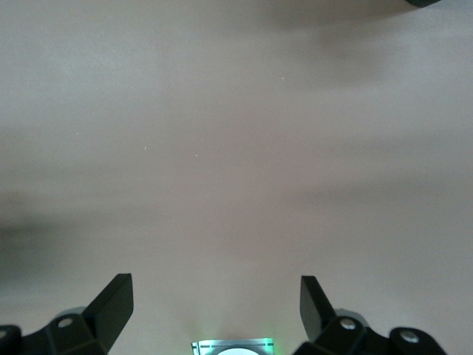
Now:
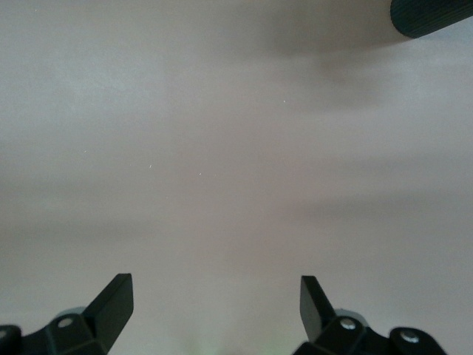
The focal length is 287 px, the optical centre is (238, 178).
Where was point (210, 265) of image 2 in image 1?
[208, 248]
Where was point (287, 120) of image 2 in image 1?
[286, 98]
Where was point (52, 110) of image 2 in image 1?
[40, 91]
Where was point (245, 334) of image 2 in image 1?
[245, 316]
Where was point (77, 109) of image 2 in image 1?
[67, 89]
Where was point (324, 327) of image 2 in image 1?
on the gripper
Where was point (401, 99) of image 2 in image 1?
[405, 74]
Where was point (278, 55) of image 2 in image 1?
[275, 29]
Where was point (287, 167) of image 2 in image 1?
[285, 147]
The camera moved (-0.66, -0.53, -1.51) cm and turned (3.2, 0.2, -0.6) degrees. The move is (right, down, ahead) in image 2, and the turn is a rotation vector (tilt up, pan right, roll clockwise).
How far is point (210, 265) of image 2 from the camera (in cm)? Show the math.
Match in image 1: (208, 248)
Lens distortion: small
Corrected for the turn = (208, 248) rotated by (-3.2, -0.2, 0.6) degrees = (206, 265)
Shift in x = 206 - 210 = -4 px, too small to triangulate
Depth: about 60.5 cm
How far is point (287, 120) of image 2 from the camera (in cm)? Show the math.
Match in image 1: (286, 98)
Lens distortion: small
Corrected for the turn = (286, 98) rotated by (-3.2, -0.2, 0.6) degrees = (285, 116)
Shift in y = 116 - 120 = -4 px, too small to triangulate
Depth: about 53.1 cm
